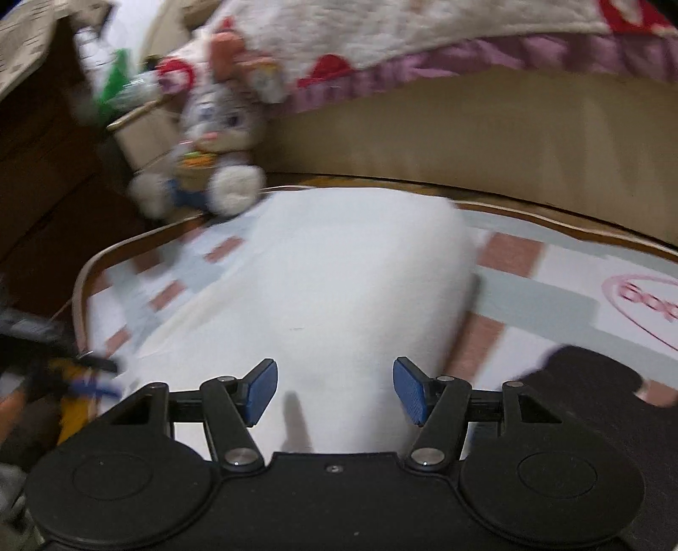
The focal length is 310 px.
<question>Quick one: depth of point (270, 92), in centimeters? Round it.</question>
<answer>55</answer>
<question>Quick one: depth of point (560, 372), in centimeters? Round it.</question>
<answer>20</answer>
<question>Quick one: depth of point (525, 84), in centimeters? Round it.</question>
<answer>27</answer>
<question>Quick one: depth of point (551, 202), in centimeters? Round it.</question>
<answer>35</answer>
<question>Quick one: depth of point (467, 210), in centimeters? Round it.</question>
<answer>41</answer>
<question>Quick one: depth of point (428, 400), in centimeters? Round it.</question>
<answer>10</answer>
